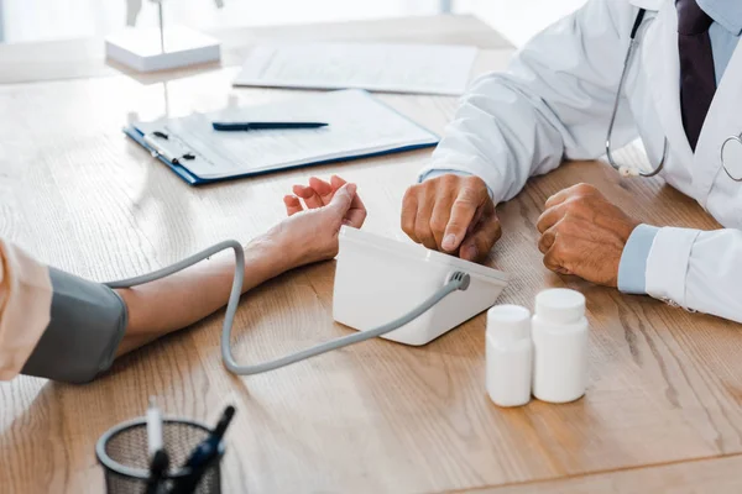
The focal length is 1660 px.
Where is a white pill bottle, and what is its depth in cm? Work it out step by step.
Position in the image: (559, 346)
Endpoints: (559, 401), (560, 288)
Apparent size = sqrt((560 - 559)^2 + (401 - 288)^2) = 113 px
Real size ≈ 9.5 cm
Distance = focal length * real size / apparent size = 1660 * 9.5 / 113 = 139.6 cm
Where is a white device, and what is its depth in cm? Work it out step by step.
Position in the image: (406, 287)
Endpoints: (335, 277), (496, 299)
Apparent size = sqrt((496 - 335)^2 + (299 - 277)^2) = 162 px
Real size ≈ 14.7 cm
Distance = focal length * real size / apparent size = 1660 * 14.7 / 162 = 150.6 cm
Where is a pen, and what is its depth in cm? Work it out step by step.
Position in the image: (264, 126)
Endpoints: (212, 126), (328, 124)
Apparent size = sqrt((328 - 212)^2 + (126 - 124)^2) = 116 px
Real size ≈ 13.8 cm
Distance = focal length * real size / apparent size = 1660 * 13.8 / 116 = 197.5 cm
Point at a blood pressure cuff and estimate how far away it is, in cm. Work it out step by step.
Position in the image: (78, 331)
Endpoints: (58, 379), (98, 283)
Apparent size = sqrt((98 - 58)^2 + (379 - 283)^2) = 104 px
Real size ≈ 8.9 cm
Distance = focal length * real size / apparent size = 1660 * 8.9 / 104 = 142.1 cm
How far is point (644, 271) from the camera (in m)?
1.568
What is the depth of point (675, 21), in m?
1.769
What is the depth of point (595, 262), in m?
1.598
